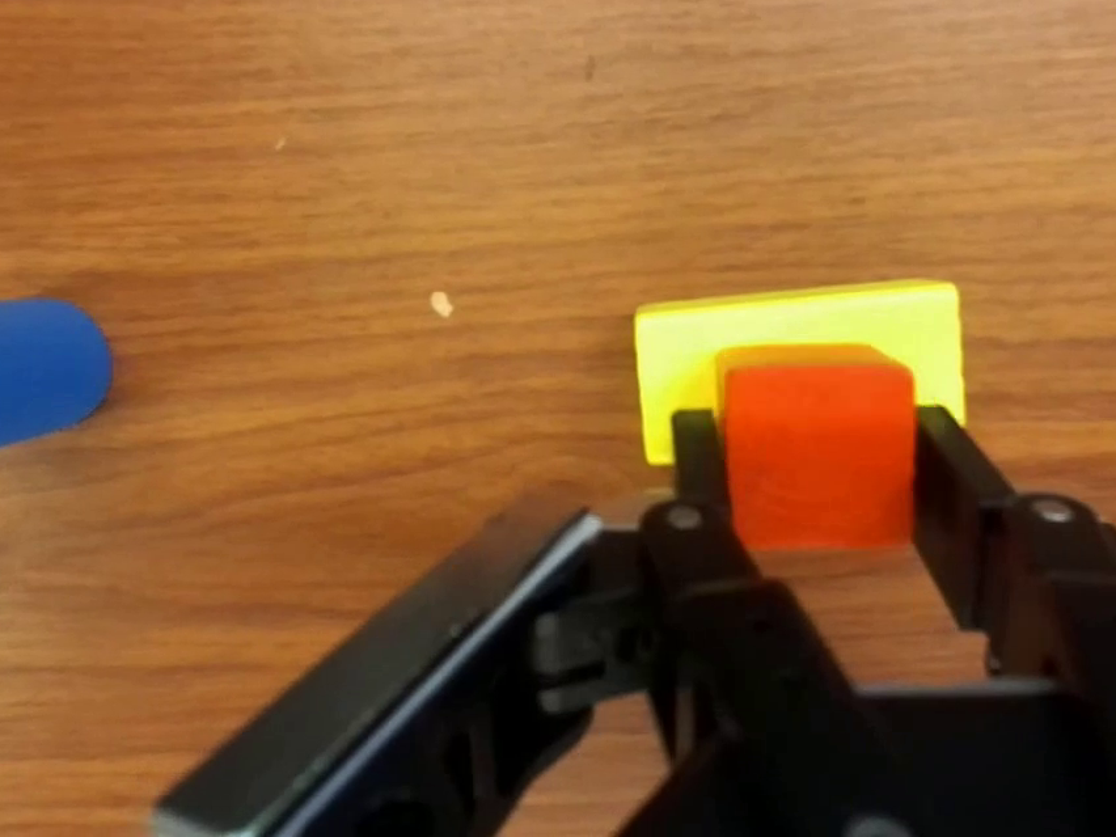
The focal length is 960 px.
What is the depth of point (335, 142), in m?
0.202
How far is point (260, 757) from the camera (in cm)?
8.2
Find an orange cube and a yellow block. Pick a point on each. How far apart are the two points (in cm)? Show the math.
Orange cube: pixel (821, 456), depth ≈ 15.7 cm
Yellow block: pixel (798, 315), depth ≈ 17.6 cm
Offset in the image plane ≈ 2.4 cm
Depth offset = 17.6 - 15.7 = 1.9 cm
Straight-line distance = sqrt(offset in the image plane^2 + depth offset^2) = sqrt(2.4^2 + 1.9^2) = 3.1 cm
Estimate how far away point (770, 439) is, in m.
0.156
